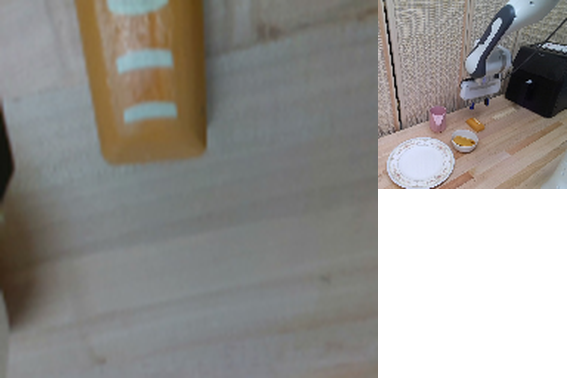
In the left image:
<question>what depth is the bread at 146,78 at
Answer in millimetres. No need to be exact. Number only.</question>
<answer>133</answer>
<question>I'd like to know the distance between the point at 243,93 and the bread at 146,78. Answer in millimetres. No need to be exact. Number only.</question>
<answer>51</answer>
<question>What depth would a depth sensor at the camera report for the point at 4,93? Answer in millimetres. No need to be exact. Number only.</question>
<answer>163</answer>
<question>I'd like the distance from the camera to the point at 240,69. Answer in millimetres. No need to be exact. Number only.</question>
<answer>160</answer>
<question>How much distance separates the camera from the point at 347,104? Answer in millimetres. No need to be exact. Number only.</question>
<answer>168</answer>
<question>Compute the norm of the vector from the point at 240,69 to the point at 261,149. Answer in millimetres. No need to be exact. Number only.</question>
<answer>33</answer>
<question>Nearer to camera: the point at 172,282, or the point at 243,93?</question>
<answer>point at 243,93</answer>
